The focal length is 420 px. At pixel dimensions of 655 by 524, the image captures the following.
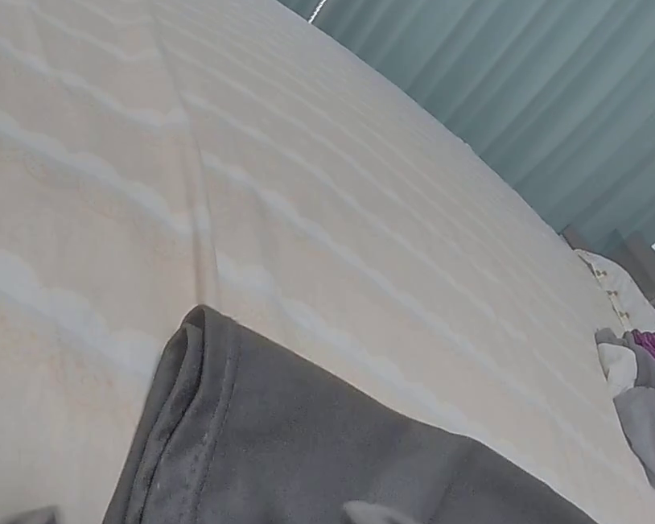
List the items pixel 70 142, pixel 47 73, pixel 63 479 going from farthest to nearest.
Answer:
1. pixel 47 73
2. pixel 70 142
3. pixel 63 479

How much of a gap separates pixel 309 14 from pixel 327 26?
77 millimetres

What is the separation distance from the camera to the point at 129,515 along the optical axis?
0.091 m

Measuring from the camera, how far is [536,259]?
769 millimetres

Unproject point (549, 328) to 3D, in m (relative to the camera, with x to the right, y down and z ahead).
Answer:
(0.292, 0.078, 0.537)

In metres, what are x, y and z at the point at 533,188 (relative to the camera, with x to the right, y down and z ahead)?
(0.838, -0.300, 1.694)

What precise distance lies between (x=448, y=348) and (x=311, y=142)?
208mm

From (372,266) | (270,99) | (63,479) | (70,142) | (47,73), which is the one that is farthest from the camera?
(270,99)

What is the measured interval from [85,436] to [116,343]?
0.118ft

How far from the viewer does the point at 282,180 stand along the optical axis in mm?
287

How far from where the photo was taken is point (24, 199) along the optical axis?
13.6 centimetres

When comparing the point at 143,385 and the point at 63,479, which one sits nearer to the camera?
the point at 63,479

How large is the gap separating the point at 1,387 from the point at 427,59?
160.8 centimetres

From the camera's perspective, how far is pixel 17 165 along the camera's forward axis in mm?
145

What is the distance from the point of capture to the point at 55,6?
27.6 cm

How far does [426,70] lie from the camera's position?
1462 millimetres

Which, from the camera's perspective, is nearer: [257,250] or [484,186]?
[257,250]

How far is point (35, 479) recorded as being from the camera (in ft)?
0.270

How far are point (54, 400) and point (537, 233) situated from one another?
42.71 inches

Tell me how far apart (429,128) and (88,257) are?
0.903 m

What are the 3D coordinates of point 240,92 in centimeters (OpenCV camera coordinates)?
(-7.1, -15.1, 35.7)

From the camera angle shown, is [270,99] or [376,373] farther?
[270,99]

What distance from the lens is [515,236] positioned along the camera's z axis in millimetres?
752
